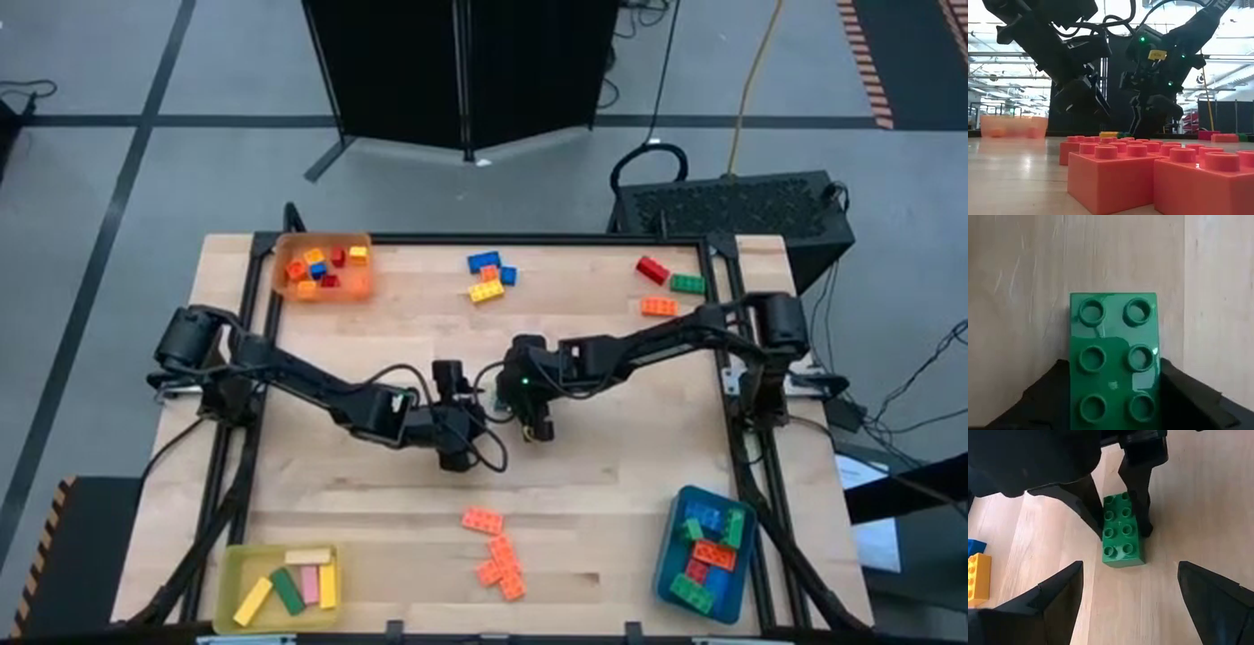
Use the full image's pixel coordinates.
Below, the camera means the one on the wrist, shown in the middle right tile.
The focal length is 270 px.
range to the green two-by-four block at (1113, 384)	83 millimetres
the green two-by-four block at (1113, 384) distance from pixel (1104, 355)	10 millimetres
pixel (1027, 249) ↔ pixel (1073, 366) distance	50 millimetres
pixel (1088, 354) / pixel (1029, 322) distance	30 millimetres
